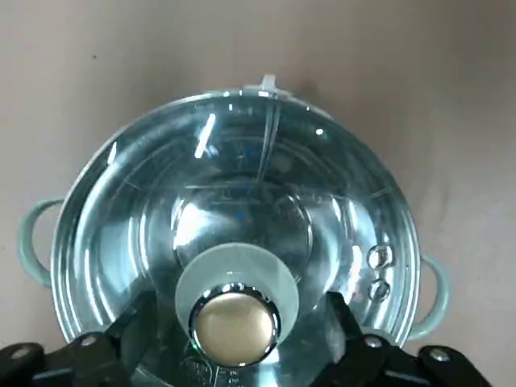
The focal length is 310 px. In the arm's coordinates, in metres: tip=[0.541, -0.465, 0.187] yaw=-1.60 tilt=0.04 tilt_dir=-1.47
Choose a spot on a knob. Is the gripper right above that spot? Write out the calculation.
Knob: at (234, 318)
Spot straight below the gripper: (242, 299)
Error right in the picture ~ -0.003 m
Error up in the picture ~ 0.003 m
Picture right, in the arm's axes = (cos(yaw), sin(yaw)) = (cos(-1.60), sin(-1.60)) = (-0.029, -1.000)
Picture up, in the arm's axes = (-sin(yaw), cos(yaw)) = (1.000, -0.029)
Move = error right * picture right + error up * picture up = -0.003 * (-0.029, -1.000) + 0.003 * (1.000, -0.029) = (0.003, 0.003) m
Target = tip + move = (0.541, -0.465) + (0.003, 0.003) = (0.544, -0.462) m
Length of the move = sqrt(0.003**2 + 0.003**2) = 0.004 m
Lined up (within 0.02 m)? 0.004 < 0.02, so yes
